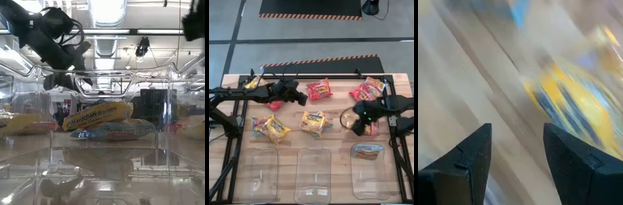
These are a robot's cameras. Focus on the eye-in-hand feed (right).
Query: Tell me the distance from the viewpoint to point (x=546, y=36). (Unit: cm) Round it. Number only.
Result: 23
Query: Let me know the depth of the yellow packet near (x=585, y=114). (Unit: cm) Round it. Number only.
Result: 18
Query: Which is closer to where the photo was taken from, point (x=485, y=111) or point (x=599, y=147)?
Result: point (x=599, y=147)
